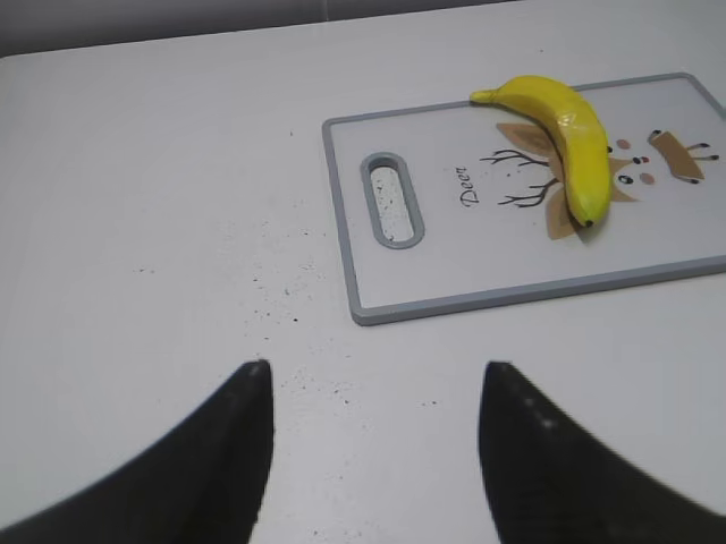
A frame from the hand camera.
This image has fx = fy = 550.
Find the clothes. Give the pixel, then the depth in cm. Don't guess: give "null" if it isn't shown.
null
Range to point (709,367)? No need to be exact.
The depth is 37cm.
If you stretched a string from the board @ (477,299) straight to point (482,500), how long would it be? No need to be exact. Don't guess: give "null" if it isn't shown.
Approximately 13cm.
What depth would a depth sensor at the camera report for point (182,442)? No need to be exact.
Somewhere near 8cm.
